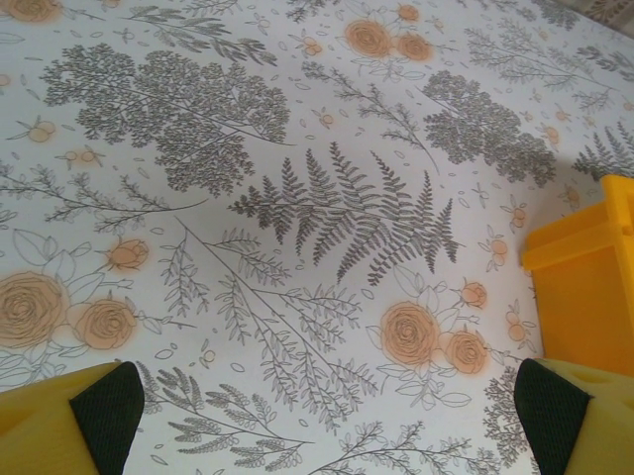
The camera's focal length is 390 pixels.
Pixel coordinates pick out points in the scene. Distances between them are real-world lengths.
straight-line distance the spot at pixel (577, 248) to the spot at pixel (358, 275) ... 135 mm
the spot at pixel (577, 248) distance to camera ... 234 mm
the spot at pixel (60, 196) distance from lens ... 220 mm
